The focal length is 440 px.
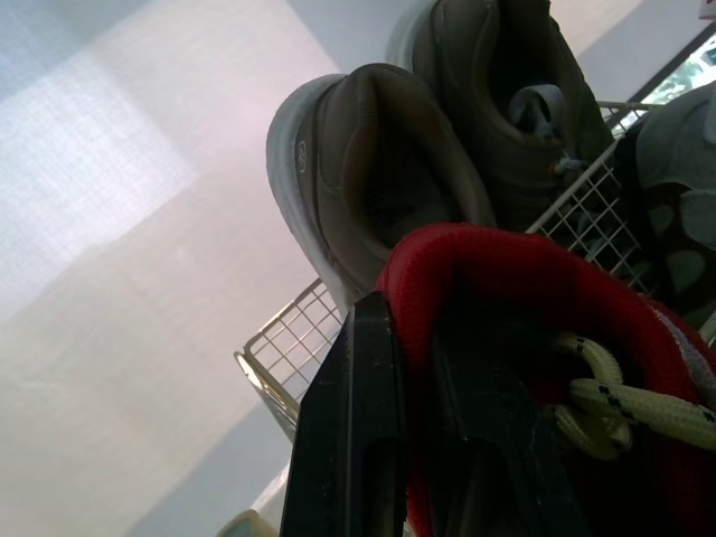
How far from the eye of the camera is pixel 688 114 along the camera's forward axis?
19.5cm

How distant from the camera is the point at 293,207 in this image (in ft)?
0.773

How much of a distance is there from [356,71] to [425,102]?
3.2 centimetres

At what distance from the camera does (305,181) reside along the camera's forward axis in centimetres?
21.1

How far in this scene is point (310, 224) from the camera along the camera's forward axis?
0.228 metres

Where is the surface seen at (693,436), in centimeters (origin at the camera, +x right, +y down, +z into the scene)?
(4.8, 2.4, 6.3)

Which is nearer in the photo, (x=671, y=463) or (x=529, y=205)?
(x=671, y=463)

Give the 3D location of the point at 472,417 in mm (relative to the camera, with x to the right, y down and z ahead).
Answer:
(16, 21, 60)

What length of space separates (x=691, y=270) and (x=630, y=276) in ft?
0.112

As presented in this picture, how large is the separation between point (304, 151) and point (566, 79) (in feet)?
0.454

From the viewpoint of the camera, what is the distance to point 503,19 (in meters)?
0.203

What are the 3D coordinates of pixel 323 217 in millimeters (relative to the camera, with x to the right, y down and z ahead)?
(-16, -23, 205)

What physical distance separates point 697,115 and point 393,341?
20.2 centimetres

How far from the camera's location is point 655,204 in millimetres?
206

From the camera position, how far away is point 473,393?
6.3 cm

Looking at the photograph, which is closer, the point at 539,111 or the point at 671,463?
the point at 671,463

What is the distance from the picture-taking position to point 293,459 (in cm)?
5.8

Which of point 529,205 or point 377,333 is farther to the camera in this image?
point 529,205

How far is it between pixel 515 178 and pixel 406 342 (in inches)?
6.88

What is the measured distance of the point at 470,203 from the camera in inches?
8.26
